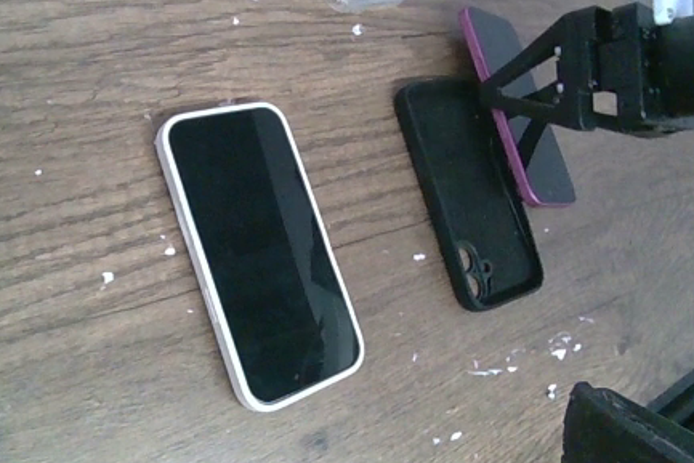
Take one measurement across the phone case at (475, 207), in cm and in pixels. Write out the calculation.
True size: about 15.2 cm
Edges: (434, 79), (506, 302)
Size in pixels = sqrt((506 - 434)^2 + (302 - 79)^2) = 234 px
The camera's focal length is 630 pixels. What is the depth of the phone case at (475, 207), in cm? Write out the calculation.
Depth = focal length * true size / size in pixels = 630 * 15.2 / 234 = 40.9 cm
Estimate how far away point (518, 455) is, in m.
0.379
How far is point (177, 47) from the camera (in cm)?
33.9
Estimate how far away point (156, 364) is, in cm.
28.7
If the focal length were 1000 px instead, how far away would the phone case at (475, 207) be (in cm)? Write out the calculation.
Depth = focal length * true size / size in pixels = 1000 * 15.2 / 234 = 65.0 cm
